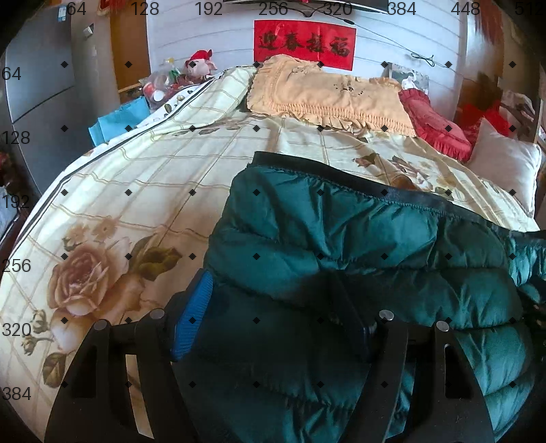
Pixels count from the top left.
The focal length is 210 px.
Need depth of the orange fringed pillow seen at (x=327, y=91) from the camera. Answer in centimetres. Approximately 66.9 cm.
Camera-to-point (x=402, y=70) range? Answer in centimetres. Around 69.3 cm.
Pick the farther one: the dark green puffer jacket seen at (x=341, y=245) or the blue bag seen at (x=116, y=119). The blue bag is deeper.
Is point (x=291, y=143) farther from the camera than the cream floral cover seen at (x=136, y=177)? yes
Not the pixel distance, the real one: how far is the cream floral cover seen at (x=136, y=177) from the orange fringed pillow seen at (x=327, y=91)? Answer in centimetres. Best guess: 71.2 cm.
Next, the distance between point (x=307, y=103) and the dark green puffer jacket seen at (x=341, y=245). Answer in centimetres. Straight line: 73.1 cm.
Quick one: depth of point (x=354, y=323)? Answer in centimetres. The camera is 7.3 cm from point (x=354, y=323).
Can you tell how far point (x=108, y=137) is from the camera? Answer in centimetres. About 61.9 cm.
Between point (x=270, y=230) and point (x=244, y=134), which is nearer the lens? Pretty sure it's point (x=270, y=230).
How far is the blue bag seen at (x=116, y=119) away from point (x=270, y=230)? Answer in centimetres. Close to 88.3 cm.
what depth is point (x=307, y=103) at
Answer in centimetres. Around 67.8 cm.
